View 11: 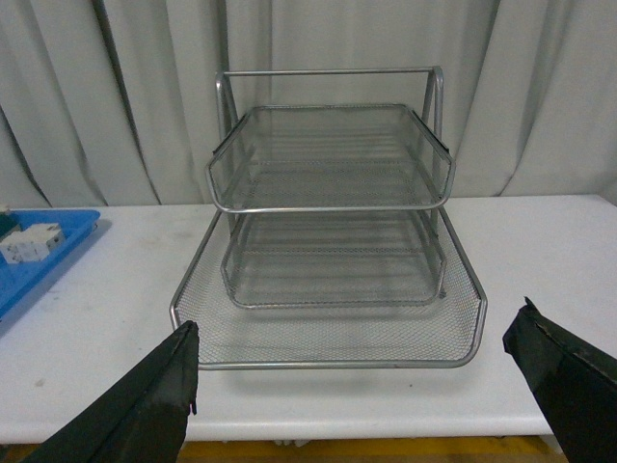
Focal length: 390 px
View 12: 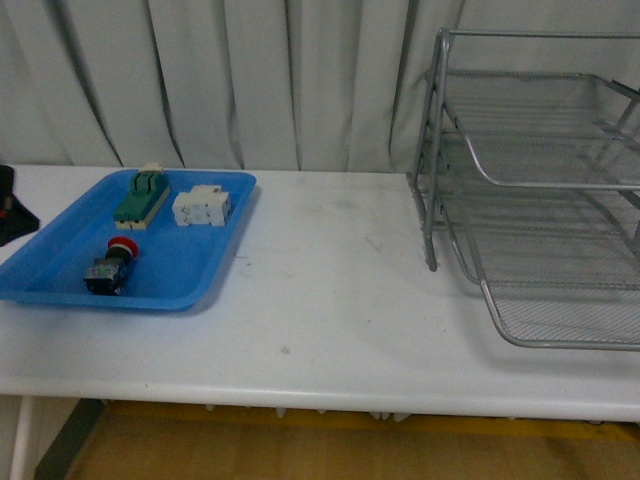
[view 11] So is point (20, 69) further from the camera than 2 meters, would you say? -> Nope
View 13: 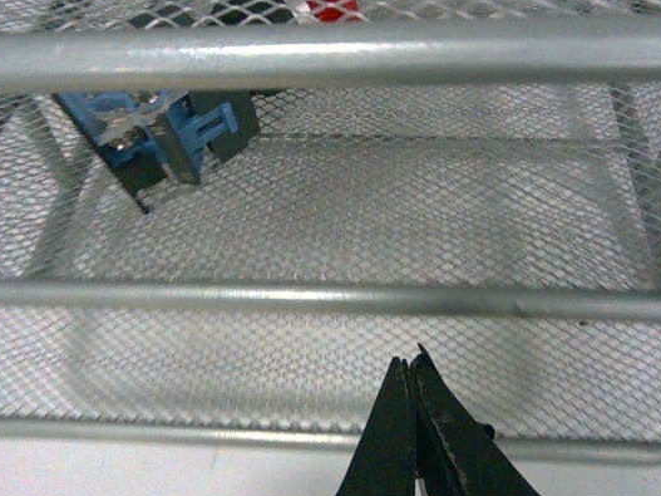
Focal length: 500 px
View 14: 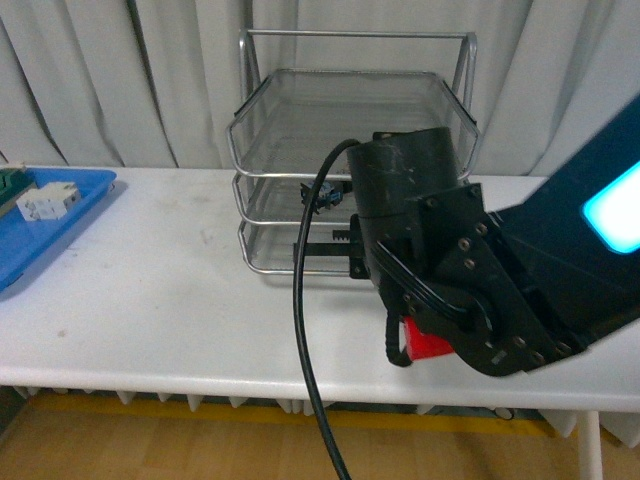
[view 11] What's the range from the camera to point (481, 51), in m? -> Approximately 0.619 meters
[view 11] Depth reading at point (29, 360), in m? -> Approximately 0.442 meters
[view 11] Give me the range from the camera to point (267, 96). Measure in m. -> Approximately 0.659 meters
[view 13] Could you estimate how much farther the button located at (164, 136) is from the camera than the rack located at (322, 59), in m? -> Approximately 0.041 meters
